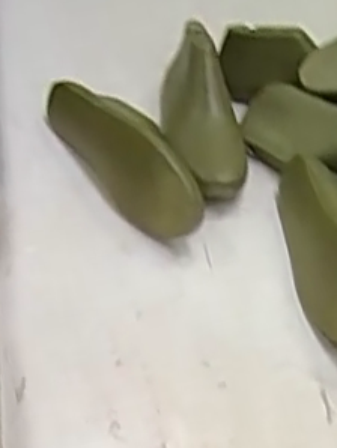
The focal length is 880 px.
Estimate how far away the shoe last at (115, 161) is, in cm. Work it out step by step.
Endpoints: (64, 80), (185, 235)
Physical size: about 19.0 cm
Apparent size = sqrt((185 - 64)^2 + (235 - 80)^2) = 197 px
Distance = focal length * physical size / apparent size = 880 * 19.0 / 197 = 84.9 cm
